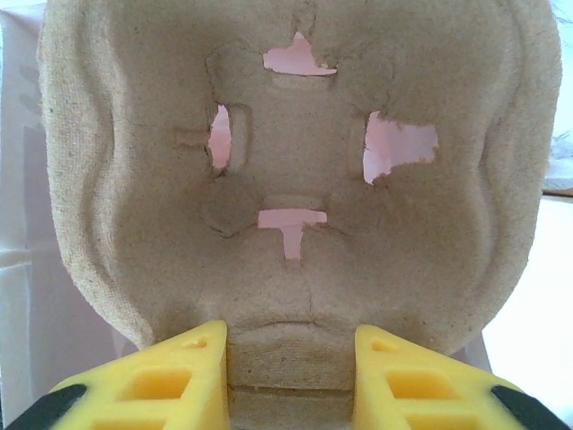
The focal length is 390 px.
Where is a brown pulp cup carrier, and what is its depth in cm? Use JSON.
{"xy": [298, 151], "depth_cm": 12.0}
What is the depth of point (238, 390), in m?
0.086
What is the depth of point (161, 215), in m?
0.096
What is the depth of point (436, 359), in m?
0.072
